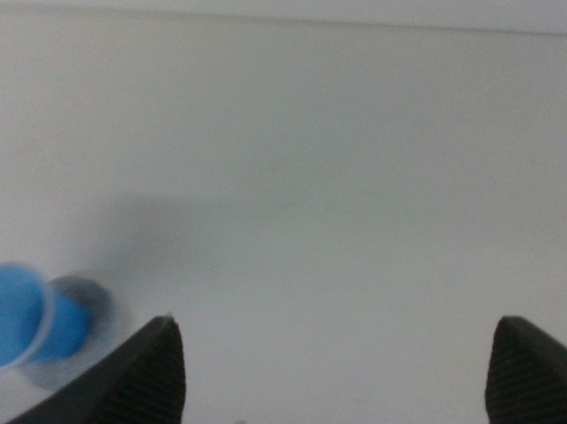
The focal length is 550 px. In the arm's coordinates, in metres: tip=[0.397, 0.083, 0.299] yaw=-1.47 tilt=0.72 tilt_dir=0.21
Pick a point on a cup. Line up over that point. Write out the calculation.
Cup: at (5, 317)
Going straight down, the gripper lands at: (351, 410)
Gap right in the image ≈ -0.232 m
Gap up in the image ≈ 0.057 m
Image right, in the arm's axes = (cos(yaw), sin(yaw)) = (cos(-1.47), sin(-1.47)) = (0.101, -0.995)
Image up, in the arm's axes = (-sin(yaw), cos(yaw)) = (0.995, 0.101)
Move = gap right * image right + gap up * image up = -0.232 * (0.101, -0.995) + 0.057 * (0.995, 0.101) = (0.033, 0.237) m
Goal = tip + move = (0.397, 0.083) + (0.033, 0.237) = (0.430, 0.320) m
Distance to move = sqrt(0.033^2 + 0.237^2) = 0.239 m
Lined up before moving (within 0.02 m)? 0.239 >= 0.02, so no
